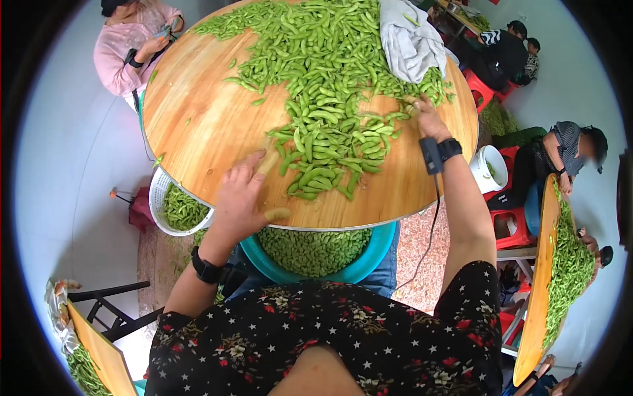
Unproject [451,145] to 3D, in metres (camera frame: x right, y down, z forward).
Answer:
(0.247, -0.106, 0.326)

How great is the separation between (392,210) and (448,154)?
158 millimetres

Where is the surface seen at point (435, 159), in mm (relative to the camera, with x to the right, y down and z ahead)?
(204, -76, 327)

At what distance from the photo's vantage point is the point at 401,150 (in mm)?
415

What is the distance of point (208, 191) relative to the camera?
0.337 m

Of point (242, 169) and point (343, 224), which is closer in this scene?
point (242, 169)

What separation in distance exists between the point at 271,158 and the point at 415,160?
0.307 meters

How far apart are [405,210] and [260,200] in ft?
0.915

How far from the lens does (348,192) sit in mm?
368

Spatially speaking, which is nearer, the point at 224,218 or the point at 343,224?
the point at 224,218

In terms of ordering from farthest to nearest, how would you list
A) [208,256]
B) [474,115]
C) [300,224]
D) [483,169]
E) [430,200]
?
1. [483,169]
2. [474,115]
3. [430,200]
4. [300,224]
5. [208,256]

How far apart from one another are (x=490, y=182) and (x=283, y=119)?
127.3cm

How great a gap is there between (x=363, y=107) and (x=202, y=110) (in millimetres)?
375

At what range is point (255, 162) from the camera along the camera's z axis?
1.024 ft

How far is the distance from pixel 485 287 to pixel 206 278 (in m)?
0.413

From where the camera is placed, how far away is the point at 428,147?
331 mm

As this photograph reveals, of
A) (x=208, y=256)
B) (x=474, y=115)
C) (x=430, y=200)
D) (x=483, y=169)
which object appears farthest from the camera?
(x=483, y=169)

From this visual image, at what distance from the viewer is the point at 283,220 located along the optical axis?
339 mm

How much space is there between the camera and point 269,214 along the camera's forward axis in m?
0.320

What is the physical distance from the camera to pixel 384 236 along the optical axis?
52.6 centimetres

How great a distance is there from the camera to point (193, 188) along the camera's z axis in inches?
13.04

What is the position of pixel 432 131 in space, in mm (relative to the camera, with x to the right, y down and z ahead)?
(222, -141, 355)

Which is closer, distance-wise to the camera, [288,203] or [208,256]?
[208,256]
